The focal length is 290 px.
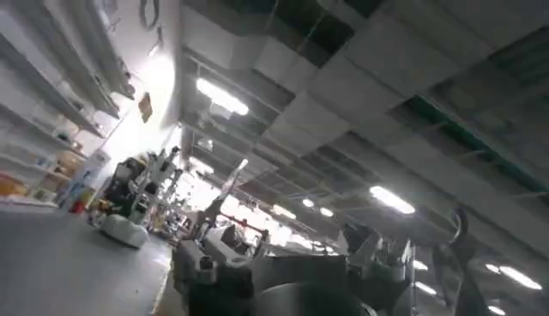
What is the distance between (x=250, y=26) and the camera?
4.12 metres

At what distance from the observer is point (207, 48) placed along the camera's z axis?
4494 millimetres

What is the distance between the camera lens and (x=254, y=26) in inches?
163.46

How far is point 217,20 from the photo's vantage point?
3.95 metres

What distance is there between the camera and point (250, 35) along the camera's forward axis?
160.22 inches
